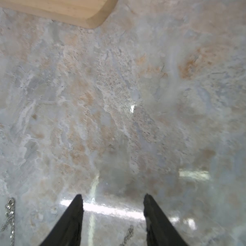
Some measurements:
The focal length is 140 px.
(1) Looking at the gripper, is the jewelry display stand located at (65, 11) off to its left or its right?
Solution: Should be left.
